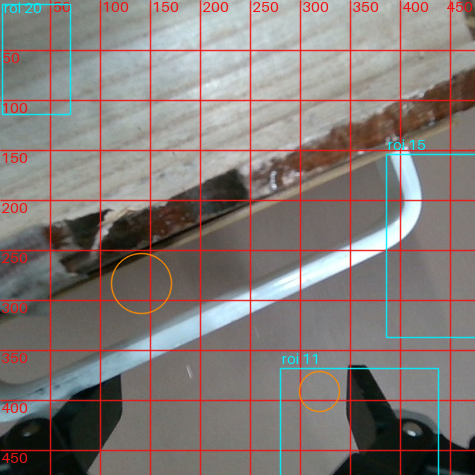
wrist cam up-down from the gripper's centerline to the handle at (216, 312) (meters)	up by 0.04
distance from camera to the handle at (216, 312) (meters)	0.13
